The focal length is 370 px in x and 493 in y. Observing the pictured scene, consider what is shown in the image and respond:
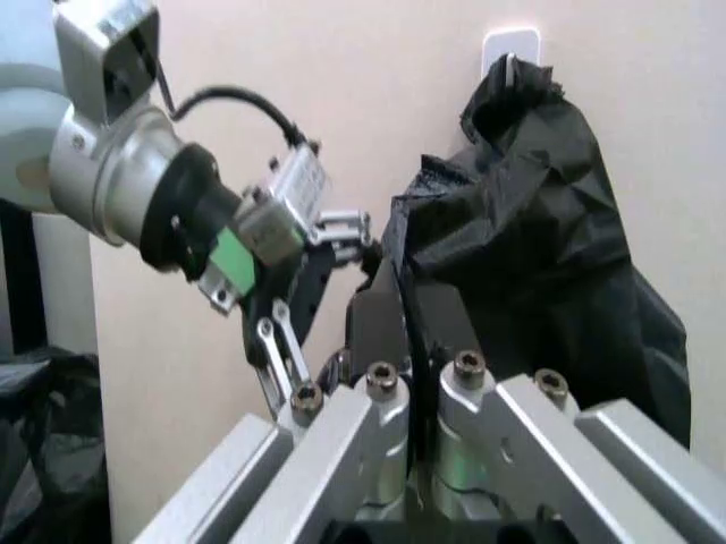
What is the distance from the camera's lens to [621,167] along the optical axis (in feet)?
1.064

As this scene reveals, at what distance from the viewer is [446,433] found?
0.275ft

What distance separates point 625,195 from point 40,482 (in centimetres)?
81.8

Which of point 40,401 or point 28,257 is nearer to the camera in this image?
point 40,401

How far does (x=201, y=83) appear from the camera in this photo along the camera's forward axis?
0.479m

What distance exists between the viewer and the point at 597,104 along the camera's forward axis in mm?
326

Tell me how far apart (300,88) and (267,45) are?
2.32 inches

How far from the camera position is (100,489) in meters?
0.594

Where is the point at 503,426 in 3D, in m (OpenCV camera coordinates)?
(0.029, 0.023, 0.073)

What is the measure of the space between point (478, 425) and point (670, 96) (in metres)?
0.356

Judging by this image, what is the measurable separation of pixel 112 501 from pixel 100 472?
4.3 cm

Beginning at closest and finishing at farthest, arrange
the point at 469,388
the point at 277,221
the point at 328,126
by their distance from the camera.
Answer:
the point at 469,388, the point at 277,221, the point at 328,126

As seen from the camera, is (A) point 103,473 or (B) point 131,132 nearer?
(B) point 131,132

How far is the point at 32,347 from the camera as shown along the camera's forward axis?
819mm

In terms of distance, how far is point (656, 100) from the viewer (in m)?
0.311

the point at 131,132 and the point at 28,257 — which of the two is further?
the point at 28,257

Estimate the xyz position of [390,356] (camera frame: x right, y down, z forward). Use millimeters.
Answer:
(8, 16, 94)

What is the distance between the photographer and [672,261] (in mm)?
320

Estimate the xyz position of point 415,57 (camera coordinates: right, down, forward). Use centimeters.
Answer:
(5.8, -16.6, 37.5)

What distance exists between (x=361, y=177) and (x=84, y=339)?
801 mm

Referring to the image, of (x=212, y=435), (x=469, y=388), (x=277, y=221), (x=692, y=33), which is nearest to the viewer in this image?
(x=469, y=388)

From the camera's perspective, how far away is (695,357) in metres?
0.322

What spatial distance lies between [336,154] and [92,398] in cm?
59.0
